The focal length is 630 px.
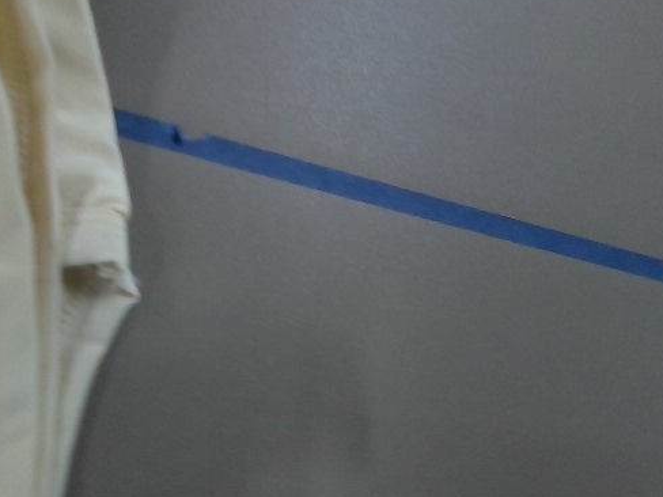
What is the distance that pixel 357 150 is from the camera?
24.5 centimetres

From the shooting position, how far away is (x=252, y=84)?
236 millimetres

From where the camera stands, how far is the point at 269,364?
214 millimetres

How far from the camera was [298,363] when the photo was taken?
21.8 cm

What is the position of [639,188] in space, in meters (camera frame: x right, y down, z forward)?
(0.140, -0.028, 0.290)

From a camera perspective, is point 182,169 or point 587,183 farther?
point 587,183

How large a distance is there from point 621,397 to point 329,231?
5.45 inches

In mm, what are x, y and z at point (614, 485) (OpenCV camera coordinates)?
(110, 92, 248)

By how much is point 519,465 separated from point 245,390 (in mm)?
108

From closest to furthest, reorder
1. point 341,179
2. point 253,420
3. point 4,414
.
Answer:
point 4,414 → point 253,420 → point 341,179

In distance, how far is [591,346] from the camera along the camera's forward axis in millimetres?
260

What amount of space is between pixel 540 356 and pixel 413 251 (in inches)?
2.59

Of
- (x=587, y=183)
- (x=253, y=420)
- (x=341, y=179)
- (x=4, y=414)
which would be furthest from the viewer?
(x=587, y=183)

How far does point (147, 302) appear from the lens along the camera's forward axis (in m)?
0.205

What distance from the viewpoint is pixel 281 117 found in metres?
0.237

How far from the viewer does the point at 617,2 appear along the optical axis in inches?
12.39

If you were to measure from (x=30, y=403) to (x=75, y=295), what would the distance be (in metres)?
0.034

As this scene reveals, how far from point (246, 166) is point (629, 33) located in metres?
0.211

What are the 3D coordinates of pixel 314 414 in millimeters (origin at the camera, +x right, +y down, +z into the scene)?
(-6, 57, 216)

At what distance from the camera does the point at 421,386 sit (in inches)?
9.11

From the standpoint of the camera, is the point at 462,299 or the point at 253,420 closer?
the point at 253,420

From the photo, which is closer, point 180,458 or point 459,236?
point 180,458

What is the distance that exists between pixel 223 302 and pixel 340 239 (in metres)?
0.050
